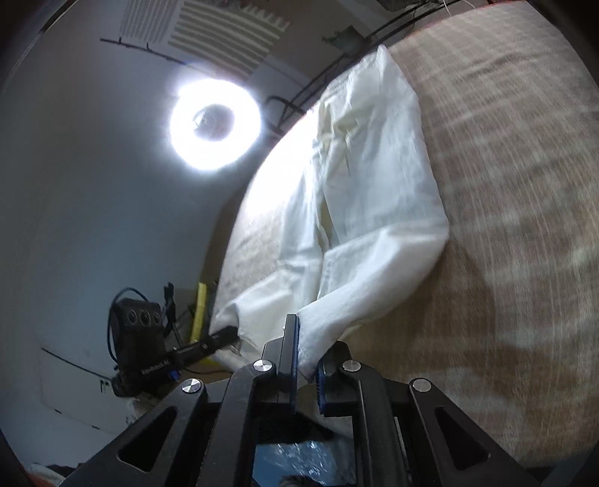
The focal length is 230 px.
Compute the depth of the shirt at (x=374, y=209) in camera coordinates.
0.213m.
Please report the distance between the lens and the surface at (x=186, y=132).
0.560m.
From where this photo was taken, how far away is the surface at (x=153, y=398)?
0.193m.
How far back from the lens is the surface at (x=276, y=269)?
0.340m.
